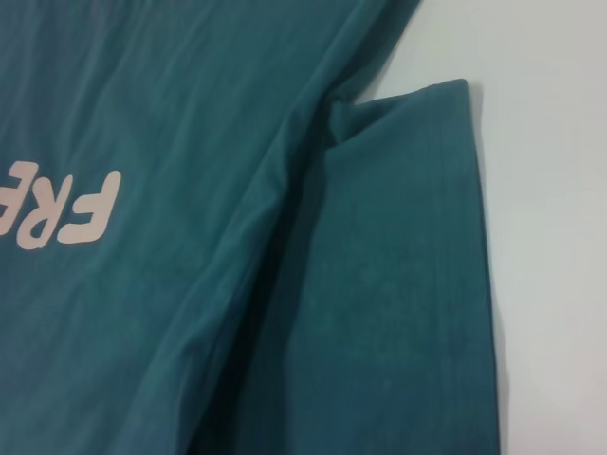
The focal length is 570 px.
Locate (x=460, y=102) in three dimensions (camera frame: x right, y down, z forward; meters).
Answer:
(0.072, -0.061, 0.275)

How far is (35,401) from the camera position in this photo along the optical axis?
28.9 cm

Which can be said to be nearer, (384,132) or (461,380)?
(461,380)

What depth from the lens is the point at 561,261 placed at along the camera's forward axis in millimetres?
225

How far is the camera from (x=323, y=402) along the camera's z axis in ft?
0.767

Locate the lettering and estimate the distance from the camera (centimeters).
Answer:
(100, 205), 34.0 centimeters

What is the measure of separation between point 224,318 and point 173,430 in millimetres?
48

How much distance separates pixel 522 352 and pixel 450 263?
1.78 inches

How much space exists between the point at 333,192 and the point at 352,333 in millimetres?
72

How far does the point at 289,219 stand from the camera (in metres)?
0.281

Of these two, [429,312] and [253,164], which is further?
[253,164]

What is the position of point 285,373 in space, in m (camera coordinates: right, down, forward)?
(-0.010, 0.061, 0.245)

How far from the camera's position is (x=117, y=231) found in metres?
0.324

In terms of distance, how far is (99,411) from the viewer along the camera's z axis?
271 mm

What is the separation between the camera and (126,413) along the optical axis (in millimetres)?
265

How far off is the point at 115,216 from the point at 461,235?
19.5 cm

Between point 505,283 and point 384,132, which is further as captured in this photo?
point 384,132

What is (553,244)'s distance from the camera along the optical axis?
229mm
